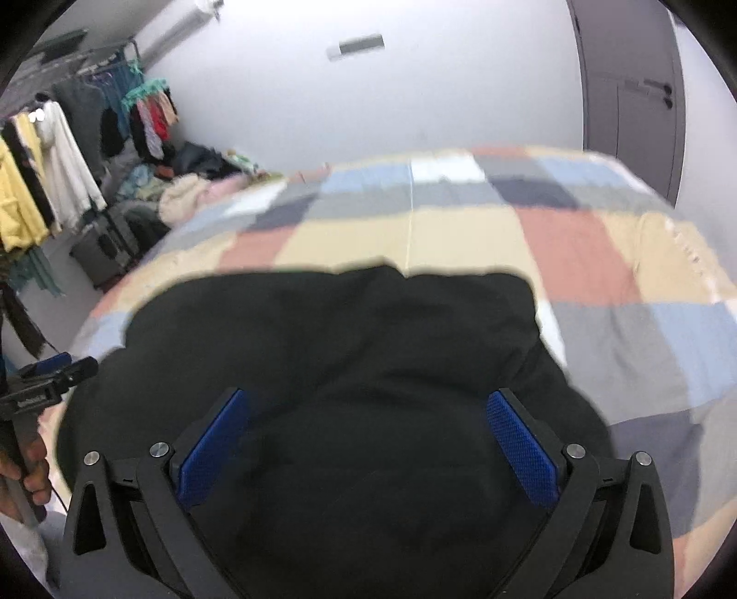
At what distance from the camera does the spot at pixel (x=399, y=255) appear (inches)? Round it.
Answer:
16
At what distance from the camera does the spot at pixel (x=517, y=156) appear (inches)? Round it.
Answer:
24
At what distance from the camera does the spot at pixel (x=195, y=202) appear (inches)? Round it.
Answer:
61
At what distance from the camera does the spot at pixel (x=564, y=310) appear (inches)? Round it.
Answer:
10
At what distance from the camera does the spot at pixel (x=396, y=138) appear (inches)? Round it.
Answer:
61
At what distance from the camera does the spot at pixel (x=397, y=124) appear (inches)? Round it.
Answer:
58
